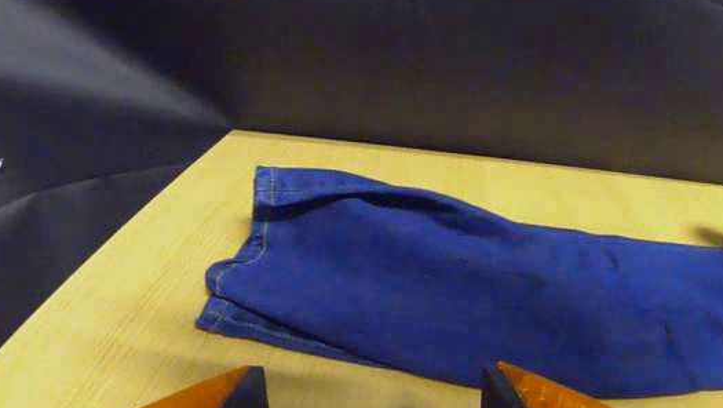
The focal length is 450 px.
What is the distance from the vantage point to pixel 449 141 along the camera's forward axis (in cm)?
50.9

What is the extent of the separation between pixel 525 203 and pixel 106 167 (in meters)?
0.518

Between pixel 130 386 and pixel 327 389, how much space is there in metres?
0.122

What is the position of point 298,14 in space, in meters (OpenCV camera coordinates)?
(-0.064, -0.208, 0.390)

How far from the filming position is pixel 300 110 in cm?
50.4

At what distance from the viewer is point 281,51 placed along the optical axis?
430mm

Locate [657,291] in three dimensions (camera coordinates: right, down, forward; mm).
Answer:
(232, 83, 286)

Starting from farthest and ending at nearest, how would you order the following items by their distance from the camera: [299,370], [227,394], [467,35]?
[467,35] → [299,370] → [227,394]

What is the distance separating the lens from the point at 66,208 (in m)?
0.498

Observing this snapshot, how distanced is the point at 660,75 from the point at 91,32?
0.631 metres

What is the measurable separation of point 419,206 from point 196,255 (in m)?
0.185

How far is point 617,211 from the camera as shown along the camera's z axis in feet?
1.366

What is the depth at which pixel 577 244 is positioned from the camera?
348mm

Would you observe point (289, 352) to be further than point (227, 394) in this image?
Yes

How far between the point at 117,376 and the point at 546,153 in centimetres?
49.6

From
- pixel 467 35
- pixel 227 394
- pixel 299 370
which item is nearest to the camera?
pixel 227 394

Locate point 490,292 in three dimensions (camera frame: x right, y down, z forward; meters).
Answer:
(0.088, 0.070, 0.286)

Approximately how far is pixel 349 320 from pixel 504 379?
0.153 meters

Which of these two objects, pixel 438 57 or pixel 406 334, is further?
pixel 438 57

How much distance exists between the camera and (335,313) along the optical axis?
0.282m

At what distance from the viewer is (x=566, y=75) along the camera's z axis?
39.1 cm

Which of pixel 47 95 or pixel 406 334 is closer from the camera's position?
pixel 406 334

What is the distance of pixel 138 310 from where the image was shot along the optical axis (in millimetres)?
280
